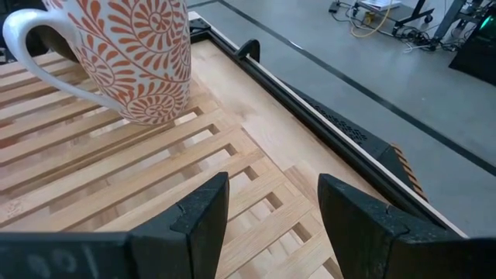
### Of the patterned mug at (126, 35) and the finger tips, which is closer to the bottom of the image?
the finger tips

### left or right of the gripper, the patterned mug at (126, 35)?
left

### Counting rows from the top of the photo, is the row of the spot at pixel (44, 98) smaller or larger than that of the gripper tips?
smaller

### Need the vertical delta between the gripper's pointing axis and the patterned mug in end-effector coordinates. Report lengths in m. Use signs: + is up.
0.062

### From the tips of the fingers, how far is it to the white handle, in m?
0.152

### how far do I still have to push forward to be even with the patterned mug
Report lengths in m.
0.062

